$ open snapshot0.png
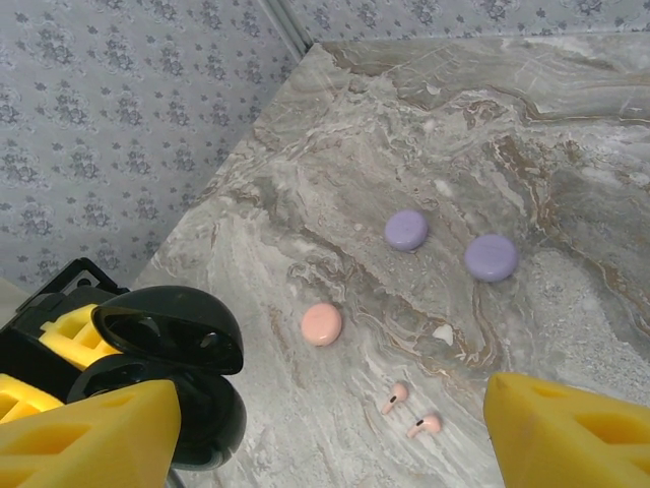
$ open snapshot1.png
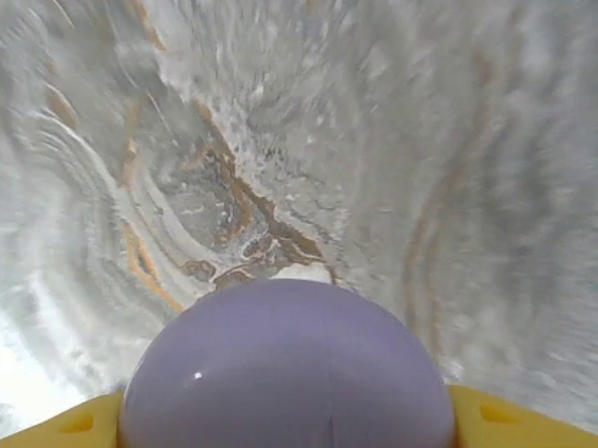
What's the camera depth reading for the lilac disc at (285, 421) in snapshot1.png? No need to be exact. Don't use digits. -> seven centimetres
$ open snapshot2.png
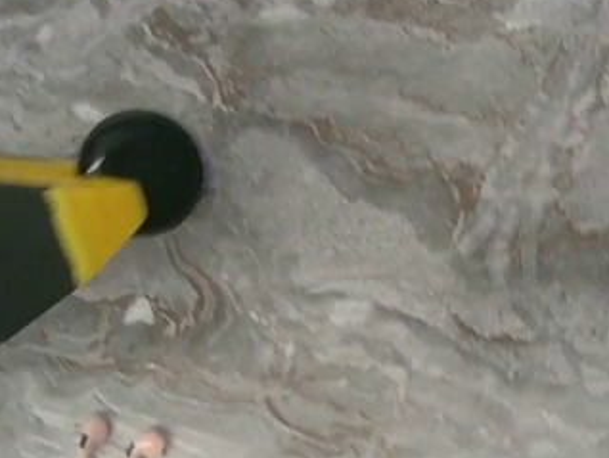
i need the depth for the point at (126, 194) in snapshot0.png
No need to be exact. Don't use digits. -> seventy-one centimetres
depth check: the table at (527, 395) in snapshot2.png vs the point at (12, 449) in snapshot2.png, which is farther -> the point at (12, 449) in snapshot2.png
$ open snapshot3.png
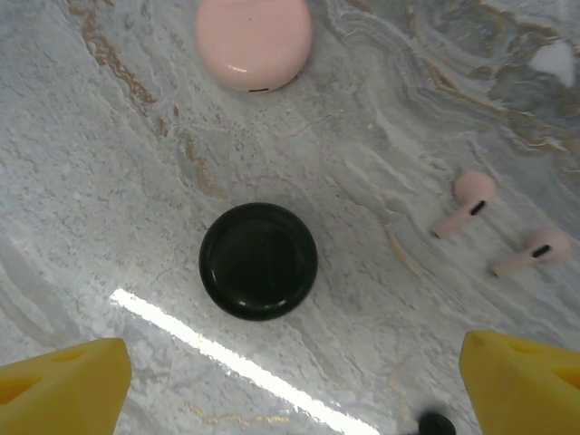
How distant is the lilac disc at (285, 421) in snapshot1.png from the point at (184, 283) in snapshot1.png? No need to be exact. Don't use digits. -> eleven centimetres
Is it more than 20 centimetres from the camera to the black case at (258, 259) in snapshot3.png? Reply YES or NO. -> NO
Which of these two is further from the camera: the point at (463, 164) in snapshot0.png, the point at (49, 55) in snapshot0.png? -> the point at (49, 55) in snapshot0.png
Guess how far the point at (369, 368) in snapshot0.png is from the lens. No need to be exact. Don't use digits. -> forty-one centimetres
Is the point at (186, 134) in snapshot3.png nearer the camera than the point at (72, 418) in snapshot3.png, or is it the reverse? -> the point at (72, 418) in snapshot3.png
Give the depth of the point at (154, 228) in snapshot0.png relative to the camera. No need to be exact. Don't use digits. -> seventy-seven centimetres
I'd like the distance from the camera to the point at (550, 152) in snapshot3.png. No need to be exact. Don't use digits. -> sixteen centimetres
